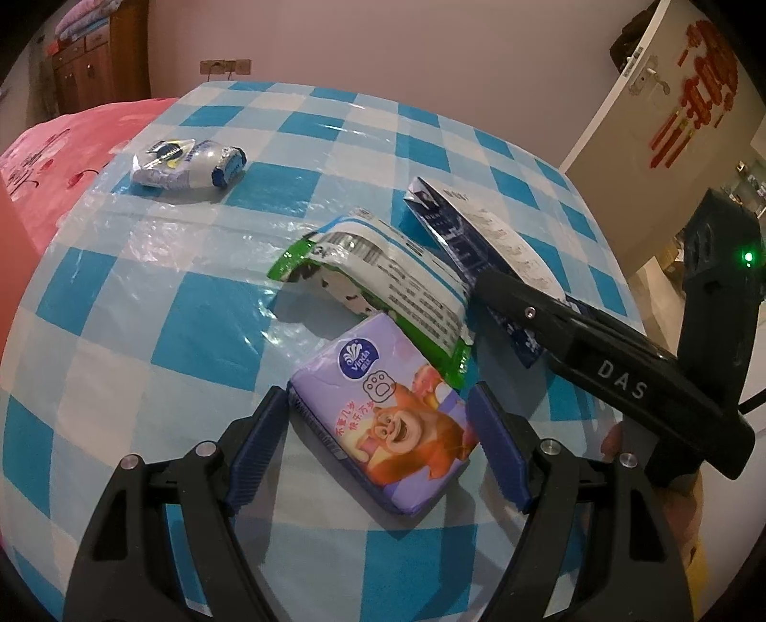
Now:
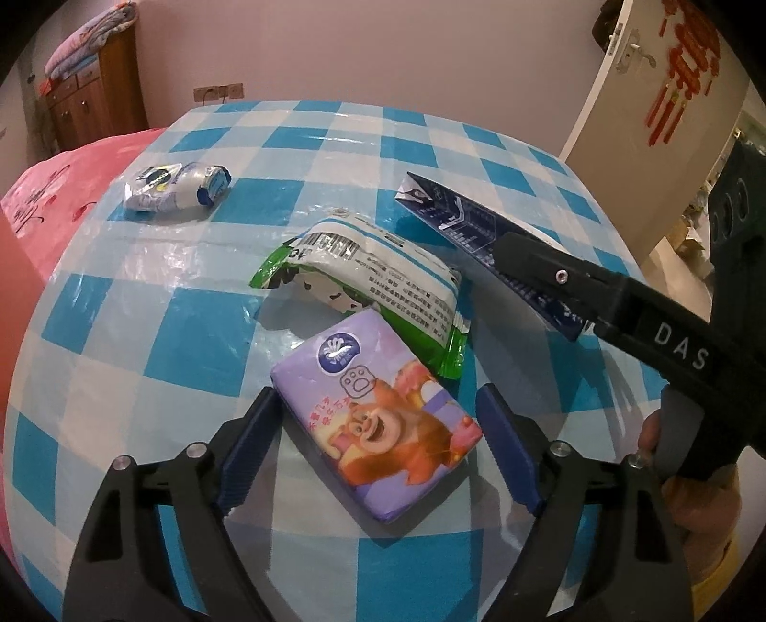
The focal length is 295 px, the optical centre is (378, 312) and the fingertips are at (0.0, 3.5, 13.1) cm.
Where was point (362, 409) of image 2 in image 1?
[385, 412]
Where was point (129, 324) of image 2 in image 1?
[134, 307]
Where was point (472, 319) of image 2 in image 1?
[477, 332]
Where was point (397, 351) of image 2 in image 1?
[411, 355]
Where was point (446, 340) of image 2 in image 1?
[453, 351]
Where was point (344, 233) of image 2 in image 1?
[368, 236]
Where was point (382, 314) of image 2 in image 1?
[397, 322]
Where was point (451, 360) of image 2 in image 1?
[454, 371]
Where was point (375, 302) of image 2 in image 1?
[391, 310]
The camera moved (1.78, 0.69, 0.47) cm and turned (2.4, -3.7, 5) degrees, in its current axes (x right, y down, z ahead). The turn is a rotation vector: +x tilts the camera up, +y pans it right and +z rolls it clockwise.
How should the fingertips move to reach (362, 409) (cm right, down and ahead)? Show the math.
Match in image 1: (385, 412)
Lens distortion: small
With the camera's turn undone = (385, 412) rotated by (-2.4, 3.7, -5) degrees = (414, 425)
Parallax in x = 414 − 362 = 52 px
Pixels from centre = 414 − 378 = 36 px
Depth = (focal length × move right − pixels from centre × move ahead) / parallax = (295 × 1.78 − 36 × 0.47) / 52 = (525.1 − 16.92) / 52 = 508.18 / 52 = 9.8 cm
Right of the camera = (x − centre x) × depth / focal length = (362 − 378) × 9.8 / 295 = -0.5 cm
Down from the camera = (y − centre y) × depth / focal length = (409 − 312) × 9.8 / 295 = 3.2 cm
From the fingertips = (right, down, depth) − fingertips = (-0.5, 3.2, 9.8) − (0.0, 3.5, 13.1) = (-0.5, -0.3, -3.3) cm
Between the fingers? maybe
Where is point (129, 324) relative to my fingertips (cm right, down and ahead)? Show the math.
Match in image 1: (134, 307)
Lens distortion: too large to triangulate
Estimated depth ≈ 12.2 cm
Right of the camera ≈ -14.1 cm
Down from the camera ≈ 0.7 cm
From the fingertips = (right, down, depth) − fingertips = (-14.1, 0.7, 12.2) − (0.0, 3.5, 13.1) = (-14.1, -2.8, -0.9) cm
Between the fingers? no
